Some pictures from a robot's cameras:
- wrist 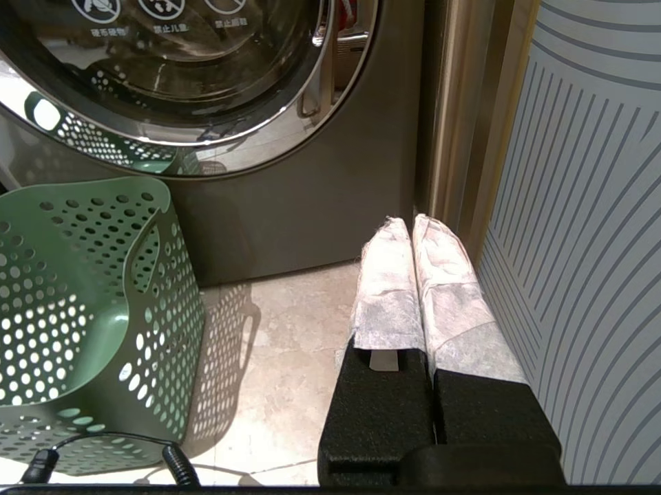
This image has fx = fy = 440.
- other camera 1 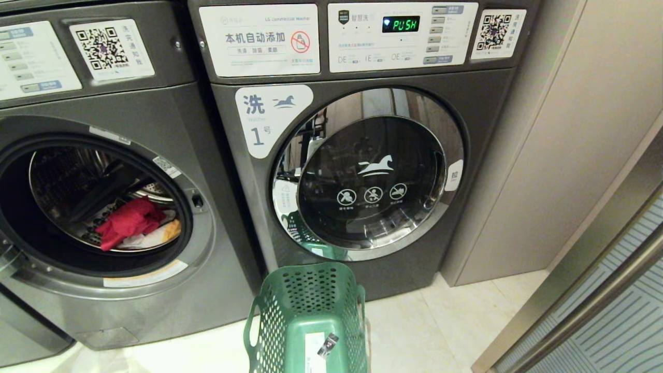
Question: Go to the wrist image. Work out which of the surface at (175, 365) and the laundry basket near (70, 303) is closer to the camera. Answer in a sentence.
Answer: The surface at (175, 365) is closer.

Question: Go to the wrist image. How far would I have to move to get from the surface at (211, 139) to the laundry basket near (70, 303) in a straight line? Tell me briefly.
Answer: Roughly 16.8 in.

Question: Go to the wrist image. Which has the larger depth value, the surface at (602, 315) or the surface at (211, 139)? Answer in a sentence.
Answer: It's the surface at (211, 139).

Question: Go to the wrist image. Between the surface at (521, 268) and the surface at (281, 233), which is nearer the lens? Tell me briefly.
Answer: Closer: the surface at (521, 268)

